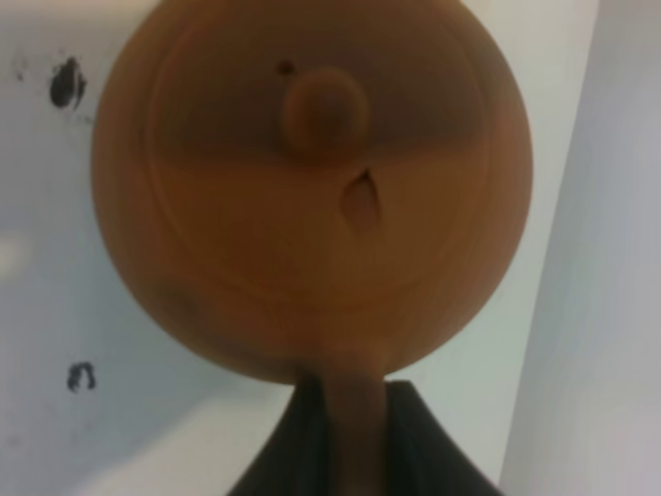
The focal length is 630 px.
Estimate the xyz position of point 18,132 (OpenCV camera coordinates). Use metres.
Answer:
(-0.076, -0.028, 0.153)

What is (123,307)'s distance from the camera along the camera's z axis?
0.190 meters

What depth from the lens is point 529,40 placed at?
337 millimetres

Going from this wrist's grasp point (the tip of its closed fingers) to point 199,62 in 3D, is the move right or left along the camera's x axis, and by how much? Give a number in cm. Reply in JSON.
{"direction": "left", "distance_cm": 3.3}

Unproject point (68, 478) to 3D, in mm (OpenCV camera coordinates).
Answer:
(-80, 70, 193)

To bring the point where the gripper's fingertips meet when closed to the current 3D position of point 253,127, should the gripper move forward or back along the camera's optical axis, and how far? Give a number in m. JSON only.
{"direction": "forward", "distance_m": 0.027}

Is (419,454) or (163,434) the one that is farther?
(163,434)

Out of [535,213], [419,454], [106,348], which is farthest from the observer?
[535,213]

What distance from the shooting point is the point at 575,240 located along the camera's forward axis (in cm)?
44.1

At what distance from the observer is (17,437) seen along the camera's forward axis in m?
0.177

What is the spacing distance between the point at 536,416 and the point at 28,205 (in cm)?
42.5

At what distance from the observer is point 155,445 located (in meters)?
0.215

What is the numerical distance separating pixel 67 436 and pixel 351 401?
0.397 ft

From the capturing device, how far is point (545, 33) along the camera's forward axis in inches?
13.80

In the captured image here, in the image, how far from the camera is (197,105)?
0.146m

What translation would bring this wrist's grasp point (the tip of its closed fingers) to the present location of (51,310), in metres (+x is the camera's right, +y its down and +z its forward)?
(-0.079, -0.013, 0.053)

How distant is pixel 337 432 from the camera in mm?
103

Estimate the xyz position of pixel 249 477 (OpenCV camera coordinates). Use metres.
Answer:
(-0.011, 0.030, 0.084)

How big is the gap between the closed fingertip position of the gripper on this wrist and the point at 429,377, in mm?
237

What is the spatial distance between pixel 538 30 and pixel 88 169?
0.874ft

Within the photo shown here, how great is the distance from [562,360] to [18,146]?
41.2cm

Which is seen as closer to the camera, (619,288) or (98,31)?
(98,31)

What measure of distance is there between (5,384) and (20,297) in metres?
0.025

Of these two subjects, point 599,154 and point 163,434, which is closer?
point 163,434

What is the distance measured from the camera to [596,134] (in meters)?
0.417

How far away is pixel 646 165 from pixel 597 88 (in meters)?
0.059

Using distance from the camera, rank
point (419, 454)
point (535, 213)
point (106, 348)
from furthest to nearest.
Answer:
point (535, 213) → point (106, 348) → point (419, 454)
